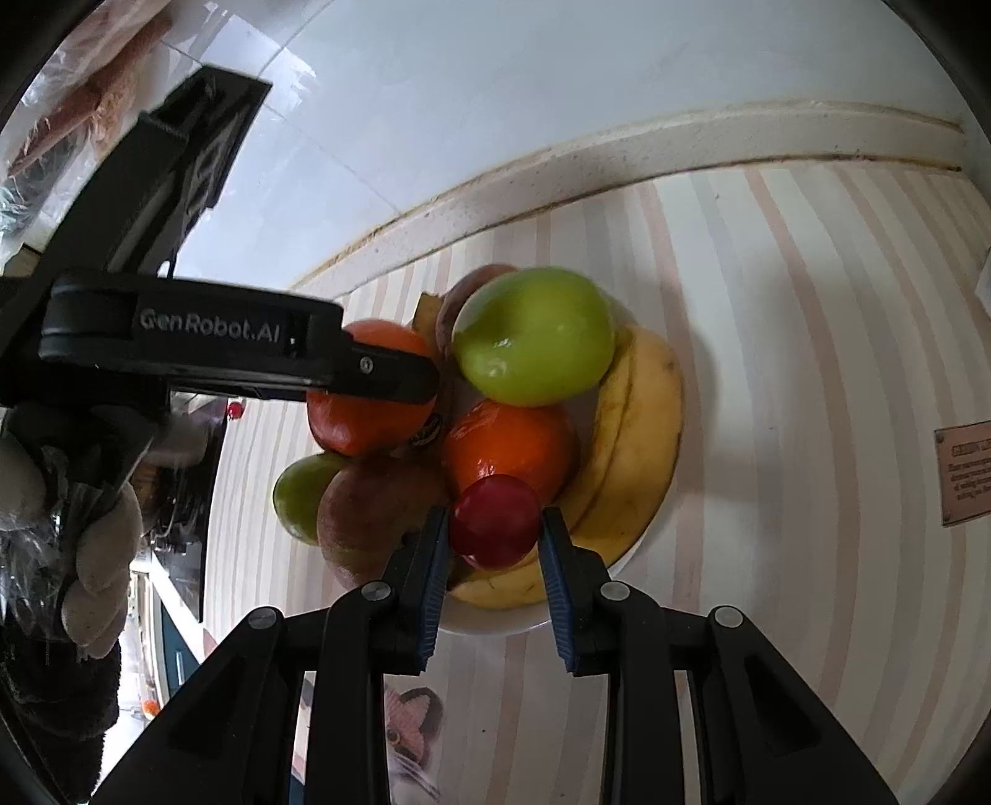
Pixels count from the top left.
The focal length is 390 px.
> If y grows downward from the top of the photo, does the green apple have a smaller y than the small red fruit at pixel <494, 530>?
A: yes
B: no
A: yes
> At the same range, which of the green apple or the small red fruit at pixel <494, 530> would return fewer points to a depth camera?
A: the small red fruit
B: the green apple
A: the small red fruit
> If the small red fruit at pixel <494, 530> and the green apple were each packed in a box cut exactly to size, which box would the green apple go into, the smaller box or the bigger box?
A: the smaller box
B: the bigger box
B: the bigger box
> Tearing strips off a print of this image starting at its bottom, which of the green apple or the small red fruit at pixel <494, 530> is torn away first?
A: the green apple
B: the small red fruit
B: the small red fruit
